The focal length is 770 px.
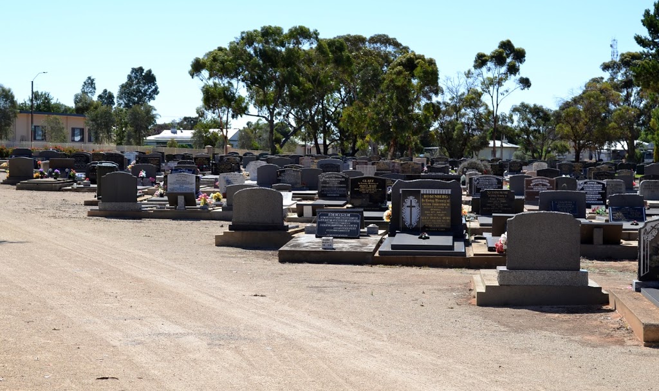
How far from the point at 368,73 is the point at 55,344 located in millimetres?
57239

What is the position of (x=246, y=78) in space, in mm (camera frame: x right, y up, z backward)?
(-7448, 10548, -69188)

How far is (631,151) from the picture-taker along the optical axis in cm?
6788

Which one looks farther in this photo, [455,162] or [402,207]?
[455,162]

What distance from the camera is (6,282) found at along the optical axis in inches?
404

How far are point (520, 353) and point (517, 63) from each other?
61.3 meters

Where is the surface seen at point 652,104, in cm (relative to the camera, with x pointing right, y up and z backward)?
(2910, 816, -6912)

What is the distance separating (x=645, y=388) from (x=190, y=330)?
435cm

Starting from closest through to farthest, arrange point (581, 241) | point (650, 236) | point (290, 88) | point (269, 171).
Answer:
point (650, 236) → point (581, 241) → point (269, 171) → point (290, 88)

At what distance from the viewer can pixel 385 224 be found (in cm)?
1803

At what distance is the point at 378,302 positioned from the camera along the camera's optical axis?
9.84 m

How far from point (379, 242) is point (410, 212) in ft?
3.22

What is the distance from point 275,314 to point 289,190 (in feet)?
58.9

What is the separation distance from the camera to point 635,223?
1630 centimetres

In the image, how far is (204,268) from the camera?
494 inches

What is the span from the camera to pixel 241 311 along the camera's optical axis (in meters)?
9.02

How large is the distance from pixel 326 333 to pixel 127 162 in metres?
33.3

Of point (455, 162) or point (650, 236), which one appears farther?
point (455, 162)

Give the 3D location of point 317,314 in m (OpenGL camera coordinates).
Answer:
(-0.14, -1.39, -9.03)

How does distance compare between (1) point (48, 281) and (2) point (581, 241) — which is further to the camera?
(2) point (581, 241)

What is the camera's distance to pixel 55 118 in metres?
76.8

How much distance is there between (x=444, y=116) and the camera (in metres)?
68.0

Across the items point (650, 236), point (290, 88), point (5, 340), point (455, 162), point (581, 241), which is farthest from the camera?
point (290, 88)
